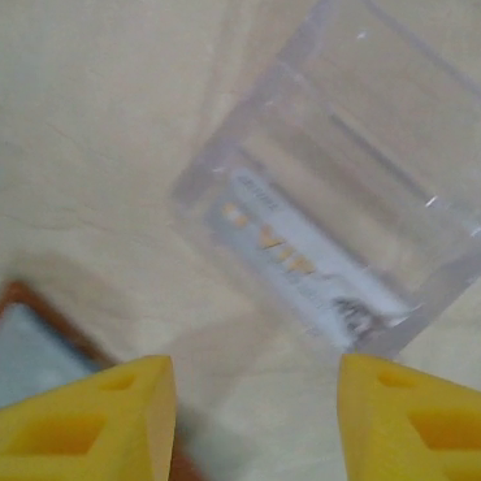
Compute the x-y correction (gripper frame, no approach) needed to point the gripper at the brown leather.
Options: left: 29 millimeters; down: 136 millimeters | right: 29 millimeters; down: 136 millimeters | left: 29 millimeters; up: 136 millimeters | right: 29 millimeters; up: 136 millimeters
left: 29 millimeters; down: 136 millimeters
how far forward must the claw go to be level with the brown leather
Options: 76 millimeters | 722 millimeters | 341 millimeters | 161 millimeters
76 millimeters
